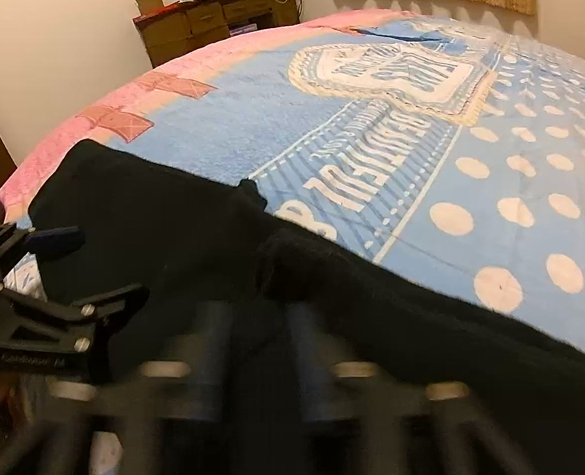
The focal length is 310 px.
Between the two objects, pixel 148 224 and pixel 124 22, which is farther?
pixel 124 22

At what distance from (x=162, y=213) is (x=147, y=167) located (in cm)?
6.8

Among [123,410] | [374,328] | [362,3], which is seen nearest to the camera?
[123,410]

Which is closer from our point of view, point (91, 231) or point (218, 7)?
point (91, 231)

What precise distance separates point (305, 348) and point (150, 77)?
1.883 feet

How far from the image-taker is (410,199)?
0.671ft

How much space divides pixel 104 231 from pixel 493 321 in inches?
10.21

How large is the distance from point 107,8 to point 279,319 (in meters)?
2.362

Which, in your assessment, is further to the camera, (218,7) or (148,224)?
(218,7)

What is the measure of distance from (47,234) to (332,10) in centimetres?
256.9

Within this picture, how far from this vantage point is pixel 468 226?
0.586ft

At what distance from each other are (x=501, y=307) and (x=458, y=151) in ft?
0.522

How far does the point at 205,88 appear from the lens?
0.422 meters

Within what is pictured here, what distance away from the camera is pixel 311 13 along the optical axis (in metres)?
2.067

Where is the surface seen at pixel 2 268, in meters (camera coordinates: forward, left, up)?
(0.138, 0.192, -0.023)

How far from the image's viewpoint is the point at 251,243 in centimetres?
16.9

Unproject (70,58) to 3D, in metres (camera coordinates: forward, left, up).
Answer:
(1.370, 1.409, 1.178)

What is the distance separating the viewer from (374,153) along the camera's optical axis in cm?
24.8

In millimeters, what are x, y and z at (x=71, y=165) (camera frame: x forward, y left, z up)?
(268, 239, 78)

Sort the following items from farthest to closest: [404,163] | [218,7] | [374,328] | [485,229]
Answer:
[218,7]
[404,163]
[485,229]
[374,328]

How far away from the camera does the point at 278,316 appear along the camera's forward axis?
0.146 meters

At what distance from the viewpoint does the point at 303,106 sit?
33.7cm

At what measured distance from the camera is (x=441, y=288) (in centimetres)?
15.1
